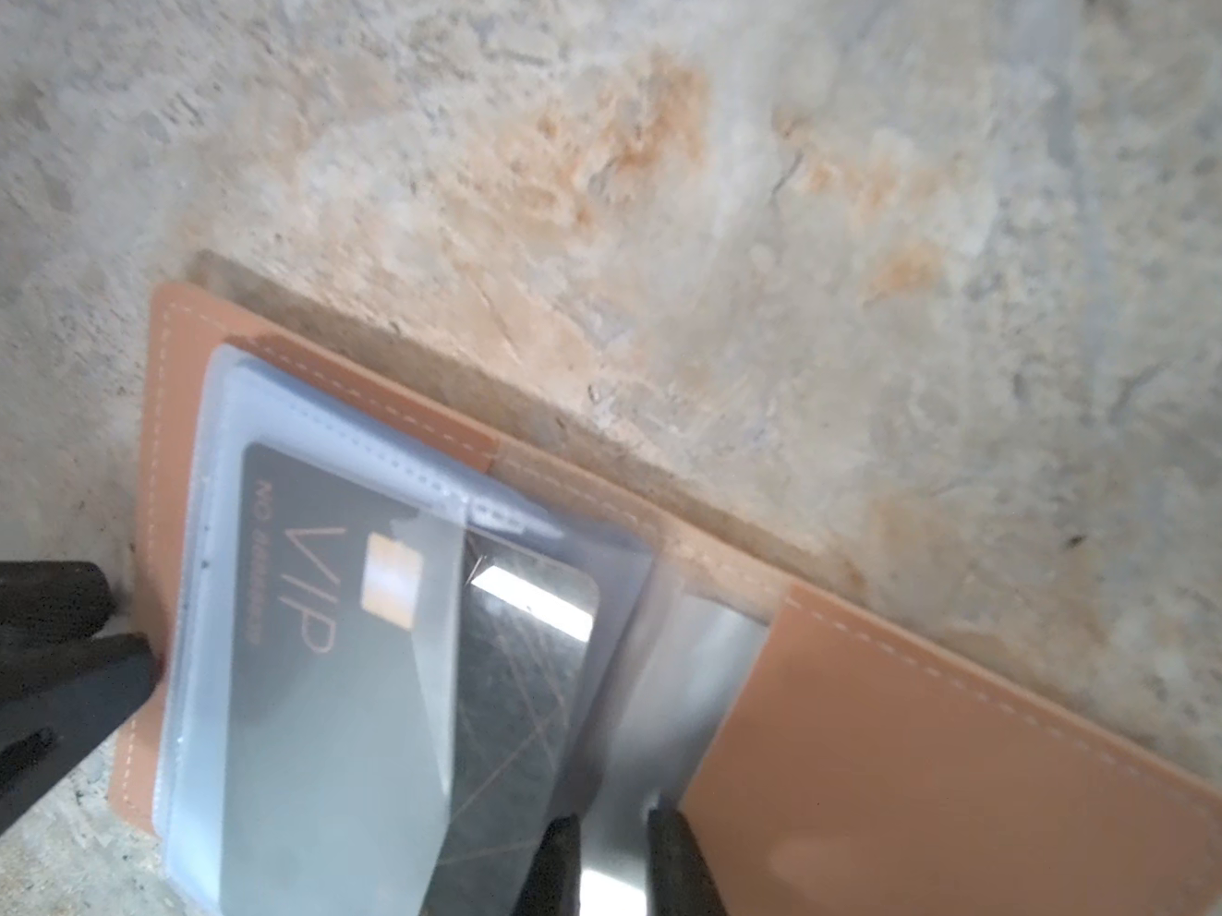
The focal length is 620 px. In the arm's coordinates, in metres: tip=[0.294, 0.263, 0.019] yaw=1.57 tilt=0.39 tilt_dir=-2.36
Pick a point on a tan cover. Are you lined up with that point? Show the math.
Tan cover: pixel (949, 844)
Going straight down, the gripper lands at: (628, 822)
Error right in the picture ≈ 0.046 m
Error up in the picture ≈ 0.006 m, ignoring height (the point only appears below the landing spot because of the viewpoint)
Picture right, in the arm's axes = (cos(yaw), sin(yaw)) = (cos(1.57), sin(1.57)) = (0.001, 1.000)
Picture up, in the arm's axes = (-sin(yaw), cos(yaw)) = (-1.000, 0.001)
Move = error right * picture right + error up * picture up = 0.046 * (0.001, 1.000) + 0.006 * (-1.000, 0.001) = (-0.006, 0.046) m
New position = tip + move = (0.294, 0.263) + (-0.006, 0.046) = (0.288, 0.309) m
Length of the move = sqrt((-0.006)^2 + 0.046^2) = 0.046 m
Lined up (within 0.02 m)? 0.046 >= 0.02, so no
